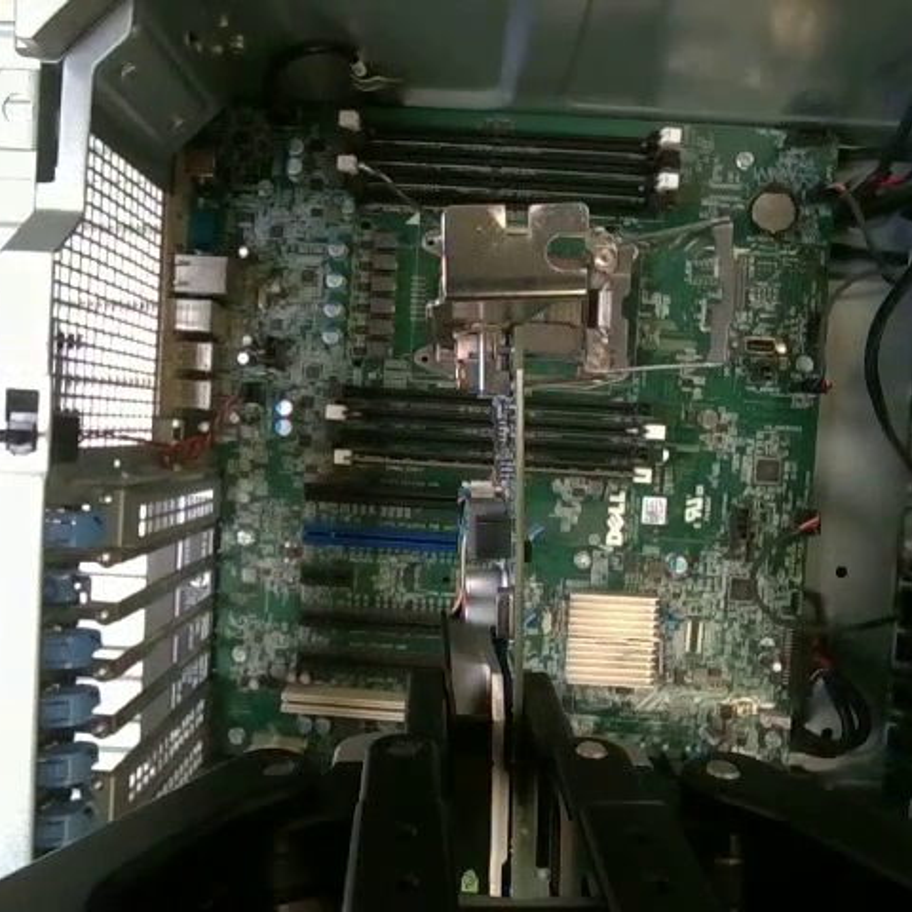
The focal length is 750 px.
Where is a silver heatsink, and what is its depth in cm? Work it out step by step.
Position in the image: (610, 637)
Endpoints: (610, 687), (616, 594)
Size in the image = √((616 − 610)² + (687 − 594)²) = 93 px
Real size ≈ 4.5 cm
Depth = focal length × real size / size in the image = 750 × 4.5 / 93 = 36.3 cm
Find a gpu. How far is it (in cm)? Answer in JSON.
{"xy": [512, 550], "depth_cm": 14.6}
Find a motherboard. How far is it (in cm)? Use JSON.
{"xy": [709, 475], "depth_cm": 35.5}
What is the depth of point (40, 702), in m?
0.244
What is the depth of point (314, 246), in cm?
35.9
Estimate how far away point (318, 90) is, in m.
0.341
